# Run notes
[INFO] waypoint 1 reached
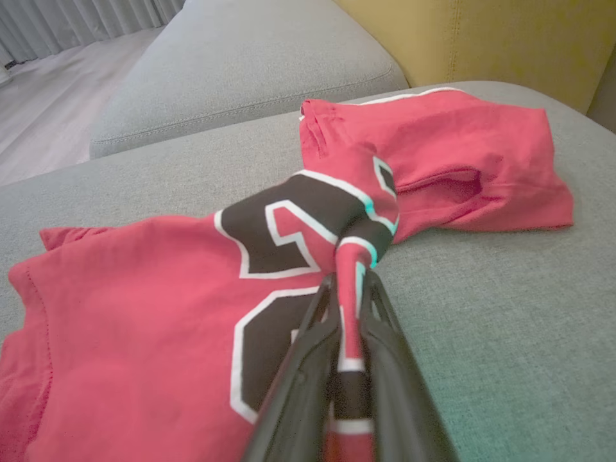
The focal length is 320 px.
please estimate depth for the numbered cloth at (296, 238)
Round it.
Maybe 10 centimeters.
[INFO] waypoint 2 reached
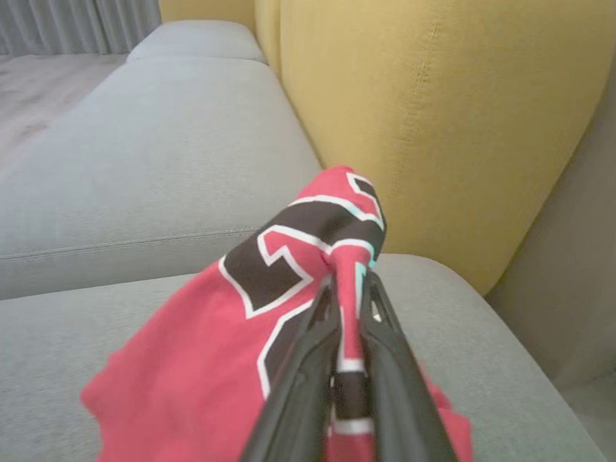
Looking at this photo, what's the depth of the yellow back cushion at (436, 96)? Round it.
Estimated at 35 centimeters.
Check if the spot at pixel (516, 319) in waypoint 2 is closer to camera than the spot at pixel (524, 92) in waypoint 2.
No.
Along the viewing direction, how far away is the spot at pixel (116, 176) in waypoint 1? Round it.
It's about 32 centimeters away.
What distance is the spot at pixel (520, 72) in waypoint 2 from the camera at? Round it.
It's roughly 34 centimeters from the lens.
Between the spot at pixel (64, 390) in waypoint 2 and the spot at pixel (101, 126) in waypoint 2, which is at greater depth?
The spot at pixel (101, 126) in waypoint 2 is further.
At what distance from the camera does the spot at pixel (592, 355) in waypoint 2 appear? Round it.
Maybe 48 centimeters.
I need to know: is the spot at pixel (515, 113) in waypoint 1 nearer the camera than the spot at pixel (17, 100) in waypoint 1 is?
Yes.
